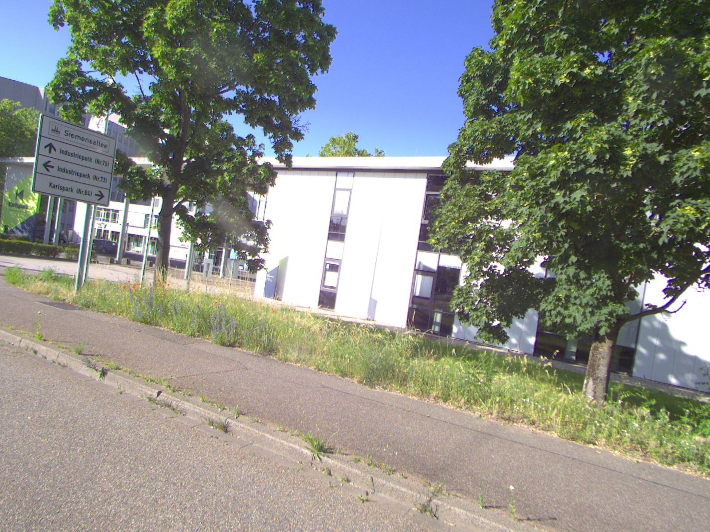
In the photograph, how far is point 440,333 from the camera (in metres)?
21.7

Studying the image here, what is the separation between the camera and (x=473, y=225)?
924 cm

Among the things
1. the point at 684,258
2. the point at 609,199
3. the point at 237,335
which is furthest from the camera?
the point at 237,335

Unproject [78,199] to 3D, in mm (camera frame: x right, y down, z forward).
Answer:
(-7023, -1625, 10786)

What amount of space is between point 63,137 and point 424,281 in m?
16.1

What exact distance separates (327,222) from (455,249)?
643 inches

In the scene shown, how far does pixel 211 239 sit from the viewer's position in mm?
17531

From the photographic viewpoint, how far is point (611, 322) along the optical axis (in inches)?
298

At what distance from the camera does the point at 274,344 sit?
7.68 metres

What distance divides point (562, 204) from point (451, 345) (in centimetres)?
1257

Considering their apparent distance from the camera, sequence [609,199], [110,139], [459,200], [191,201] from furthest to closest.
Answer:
1. [191,201]
2. [110,139]
3. [459,200]
4. [609,199]

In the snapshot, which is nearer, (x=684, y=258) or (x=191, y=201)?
(x=684, y=258)

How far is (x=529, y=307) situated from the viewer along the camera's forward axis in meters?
9.07

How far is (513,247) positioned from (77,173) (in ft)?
34.2

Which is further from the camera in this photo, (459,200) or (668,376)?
(668,376)

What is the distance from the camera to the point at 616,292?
7.59 metres

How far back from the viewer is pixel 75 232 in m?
76.9

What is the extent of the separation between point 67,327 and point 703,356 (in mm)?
20236

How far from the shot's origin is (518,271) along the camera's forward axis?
9849 mm

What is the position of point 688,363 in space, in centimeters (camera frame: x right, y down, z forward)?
(1238, 351, 1692)

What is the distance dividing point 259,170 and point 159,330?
5.95 meters

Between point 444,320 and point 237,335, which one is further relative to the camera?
point 444,320

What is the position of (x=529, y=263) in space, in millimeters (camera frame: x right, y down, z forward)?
(3833, -55, 9885)
